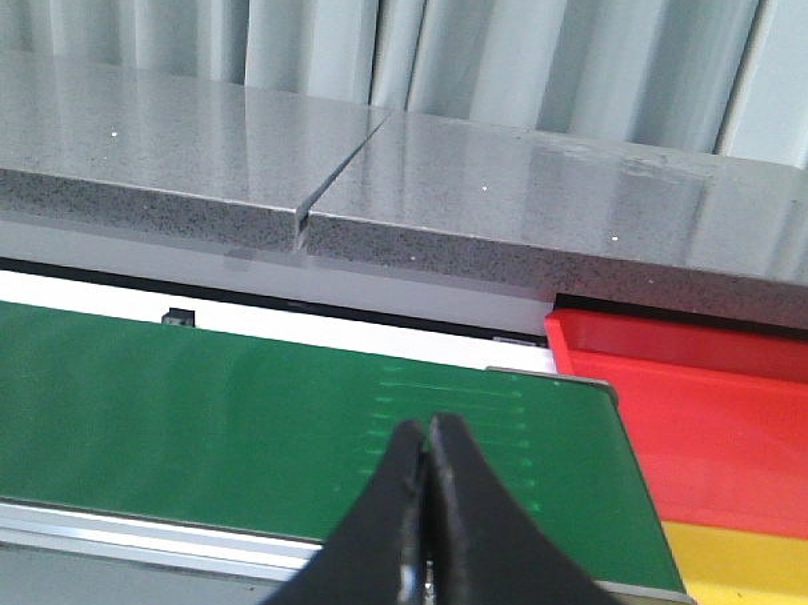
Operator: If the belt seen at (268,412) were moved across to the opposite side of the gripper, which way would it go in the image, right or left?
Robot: right
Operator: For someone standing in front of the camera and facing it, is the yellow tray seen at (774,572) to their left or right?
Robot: left
